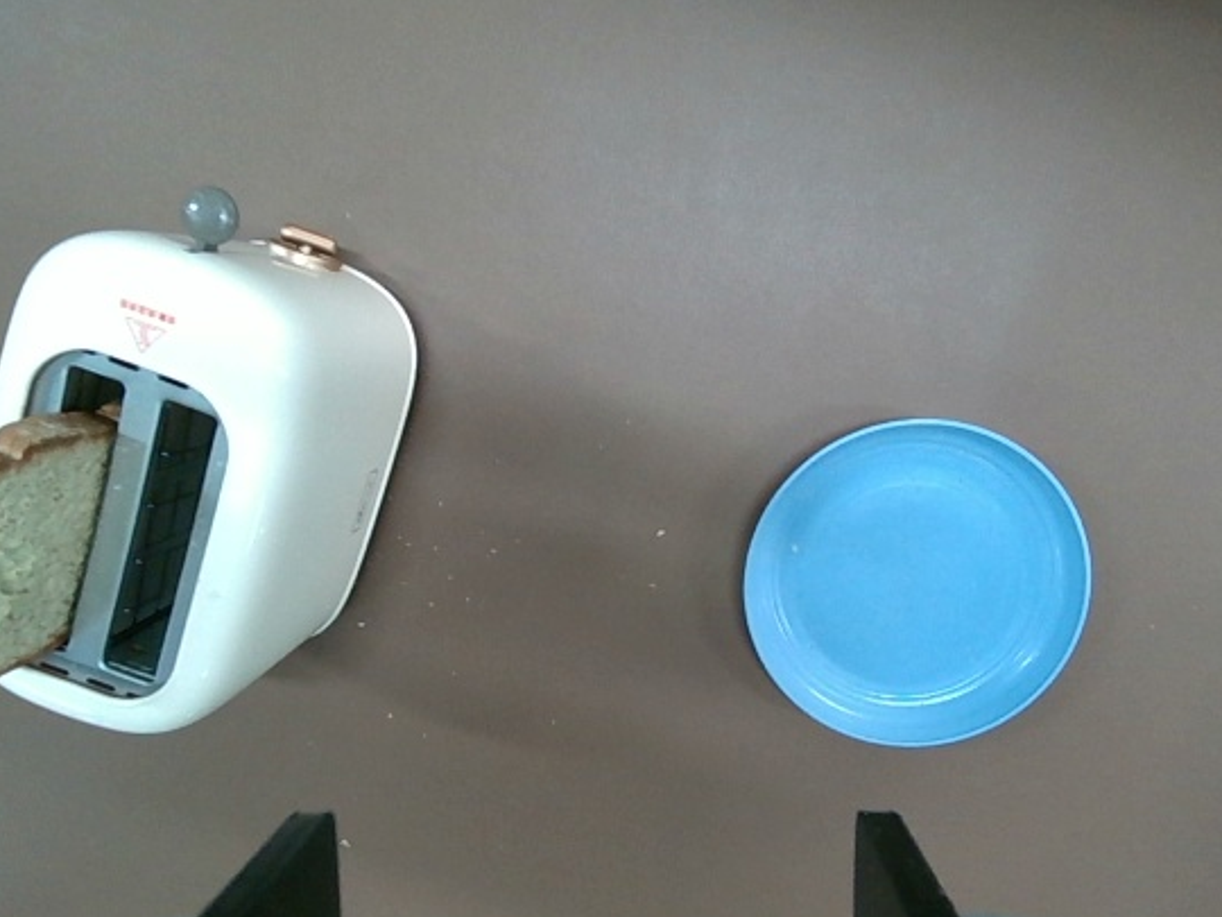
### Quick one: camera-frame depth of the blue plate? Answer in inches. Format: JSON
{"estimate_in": 20.8}

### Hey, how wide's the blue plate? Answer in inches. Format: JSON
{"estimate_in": 7.9}

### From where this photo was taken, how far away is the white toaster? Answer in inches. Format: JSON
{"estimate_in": 15.0}

